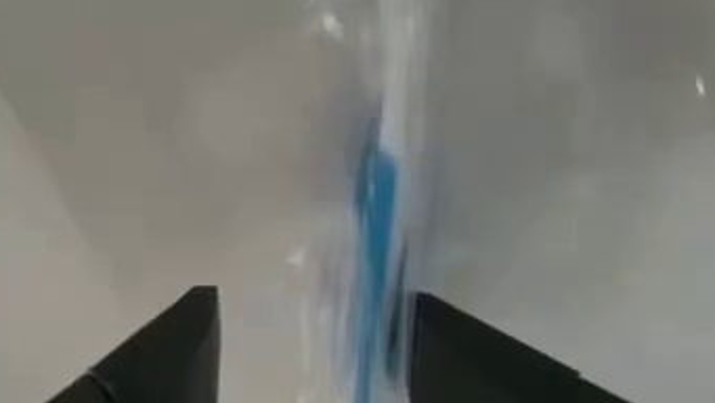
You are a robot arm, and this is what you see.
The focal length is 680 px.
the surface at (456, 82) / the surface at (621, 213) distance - 3.9 centimeters
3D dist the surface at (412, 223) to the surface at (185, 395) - 7.7 centimeters
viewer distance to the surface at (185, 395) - 7.5 centimeters
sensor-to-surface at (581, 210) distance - 13.7 centimeters
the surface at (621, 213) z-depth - 13.5 centimeters
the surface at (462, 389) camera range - 8.5 centimeters
